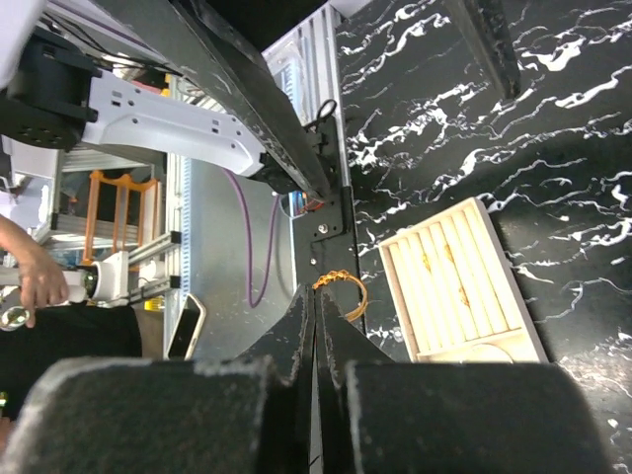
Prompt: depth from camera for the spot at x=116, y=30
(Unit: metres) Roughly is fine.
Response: 0.62 metres

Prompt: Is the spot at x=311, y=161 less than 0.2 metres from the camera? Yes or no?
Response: yes

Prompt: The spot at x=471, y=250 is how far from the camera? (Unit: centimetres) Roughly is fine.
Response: 43 centimetres

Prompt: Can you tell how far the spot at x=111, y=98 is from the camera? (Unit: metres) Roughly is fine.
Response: 0.39 metres

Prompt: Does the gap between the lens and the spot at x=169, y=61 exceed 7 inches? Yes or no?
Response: no

